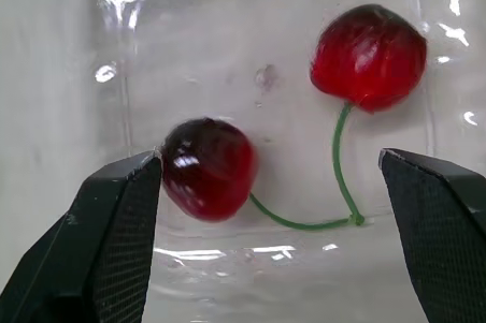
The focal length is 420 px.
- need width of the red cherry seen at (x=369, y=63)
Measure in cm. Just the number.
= 3.3
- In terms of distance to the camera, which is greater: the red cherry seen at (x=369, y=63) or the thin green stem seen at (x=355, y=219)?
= thin green stem
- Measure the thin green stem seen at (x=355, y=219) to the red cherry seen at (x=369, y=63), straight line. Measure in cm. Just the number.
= 5.7
